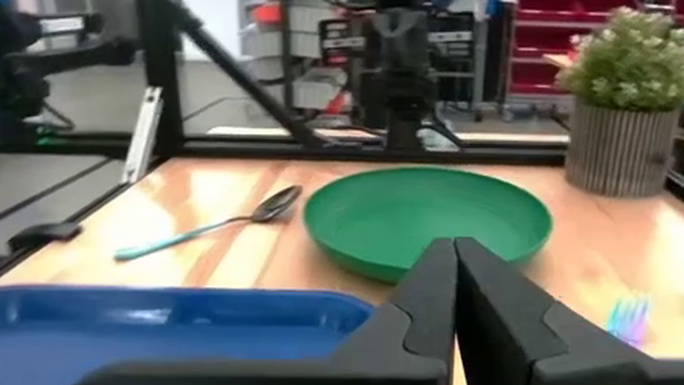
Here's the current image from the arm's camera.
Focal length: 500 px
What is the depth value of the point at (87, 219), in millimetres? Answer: 588
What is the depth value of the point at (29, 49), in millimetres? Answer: 773
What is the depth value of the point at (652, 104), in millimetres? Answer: 541
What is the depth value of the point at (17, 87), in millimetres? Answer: 789
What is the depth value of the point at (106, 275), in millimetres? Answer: 471
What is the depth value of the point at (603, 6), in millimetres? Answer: 3811
